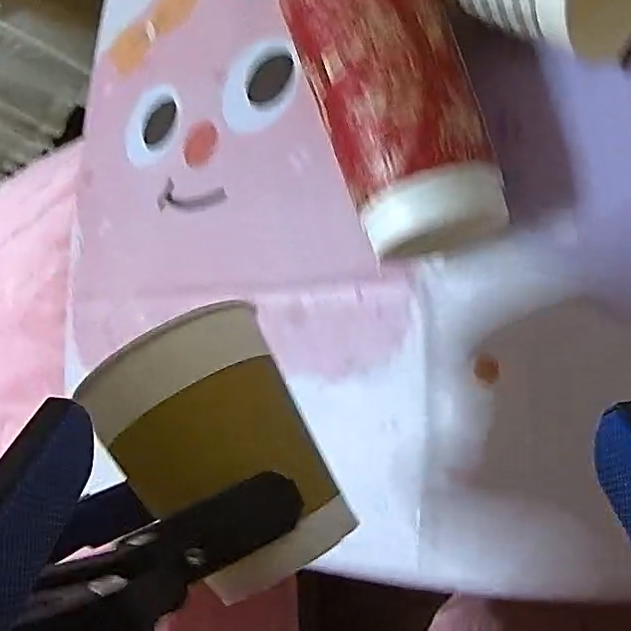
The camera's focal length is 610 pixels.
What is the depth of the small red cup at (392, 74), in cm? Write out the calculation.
Actual size ≈ 7.3 cm
Edge pixels: (318, 104), (458, 49)
Size in the image = √((458 − 318)² + (104 − 49)²) = 150 px
Depth = focal length × actual size / size in the image = 610 × 7.3 / 150 = 29.7 cm
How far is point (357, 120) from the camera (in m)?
0.273
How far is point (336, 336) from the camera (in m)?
0.345
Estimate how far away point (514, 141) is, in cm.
30.9
